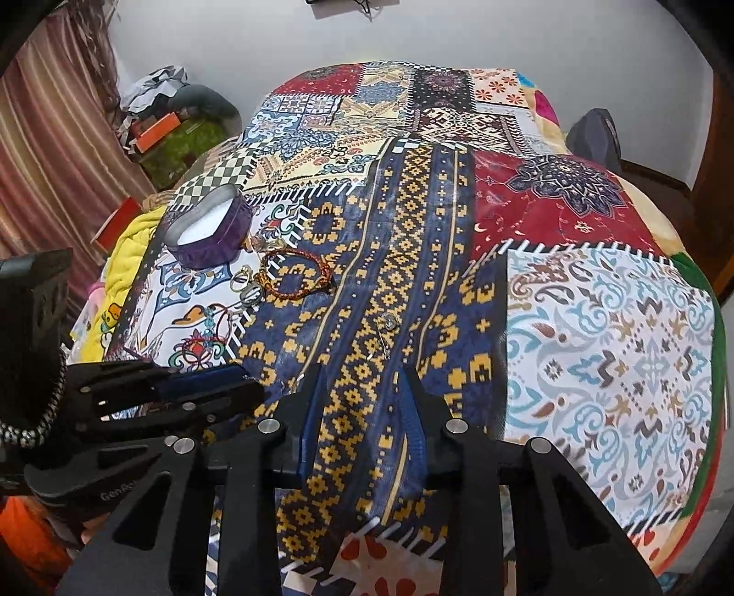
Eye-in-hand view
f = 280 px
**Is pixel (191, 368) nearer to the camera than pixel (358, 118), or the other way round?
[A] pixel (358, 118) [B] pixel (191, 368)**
[B]

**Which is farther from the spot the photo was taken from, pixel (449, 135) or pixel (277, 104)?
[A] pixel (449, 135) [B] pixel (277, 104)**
[B]

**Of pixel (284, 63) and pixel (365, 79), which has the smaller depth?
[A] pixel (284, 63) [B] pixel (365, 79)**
[B]

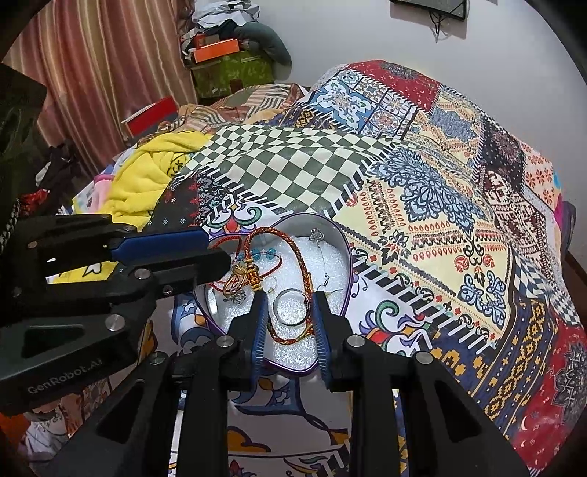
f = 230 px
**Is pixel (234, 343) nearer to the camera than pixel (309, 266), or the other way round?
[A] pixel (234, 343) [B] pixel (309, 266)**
[A]

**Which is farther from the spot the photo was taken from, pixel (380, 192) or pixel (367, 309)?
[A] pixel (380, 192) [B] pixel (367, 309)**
[A]

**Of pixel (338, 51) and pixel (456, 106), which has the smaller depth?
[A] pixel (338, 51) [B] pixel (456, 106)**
[B]

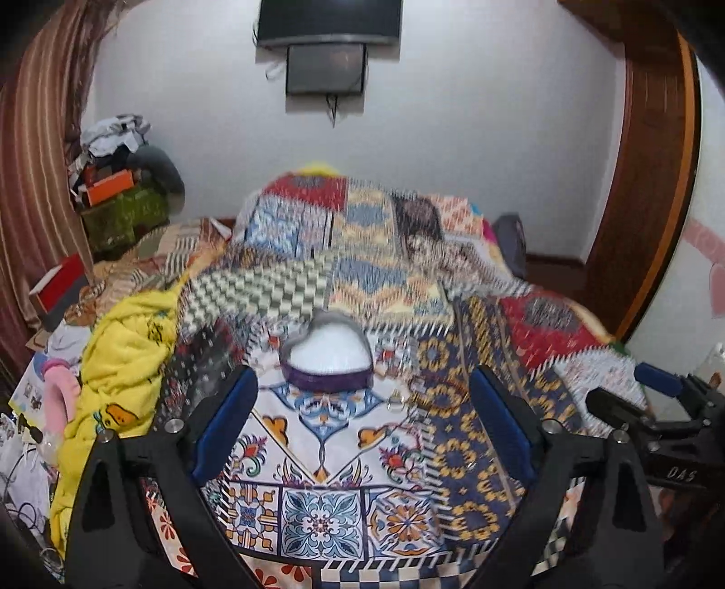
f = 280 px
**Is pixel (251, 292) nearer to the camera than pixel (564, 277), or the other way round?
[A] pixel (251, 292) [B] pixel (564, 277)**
[A]

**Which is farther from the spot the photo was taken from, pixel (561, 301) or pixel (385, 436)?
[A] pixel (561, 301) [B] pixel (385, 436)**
[A]

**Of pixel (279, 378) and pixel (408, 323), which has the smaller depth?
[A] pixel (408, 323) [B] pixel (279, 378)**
[B]

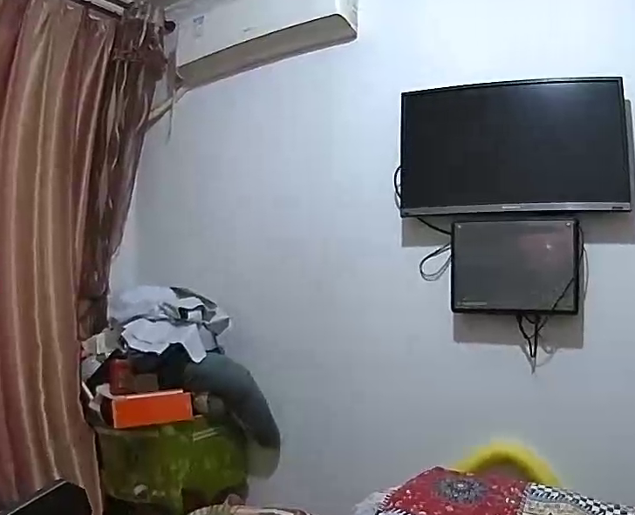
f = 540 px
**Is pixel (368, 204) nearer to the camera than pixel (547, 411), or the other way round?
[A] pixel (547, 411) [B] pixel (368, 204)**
[A]

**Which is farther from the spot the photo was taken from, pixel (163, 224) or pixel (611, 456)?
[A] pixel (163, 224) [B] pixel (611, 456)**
[A]

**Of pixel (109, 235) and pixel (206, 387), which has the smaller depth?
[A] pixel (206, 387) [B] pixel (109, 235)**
[A]

